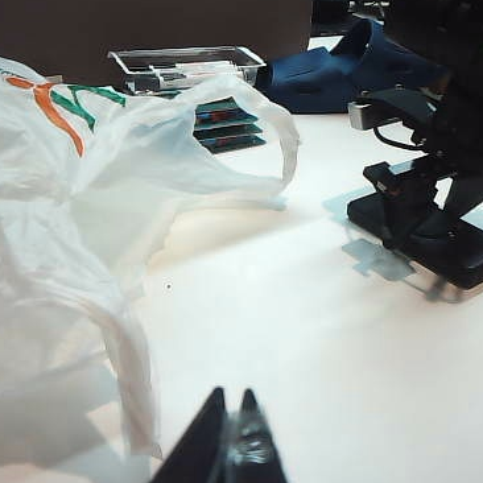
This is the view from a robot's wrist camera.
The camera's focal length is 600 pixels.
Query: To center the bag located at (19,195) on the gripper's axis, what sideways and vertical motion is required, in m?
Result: Left: 0.132m / down: 0.081m.
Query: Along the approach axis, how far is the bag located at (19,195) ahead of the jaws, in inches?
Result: Roughly 7.8in.
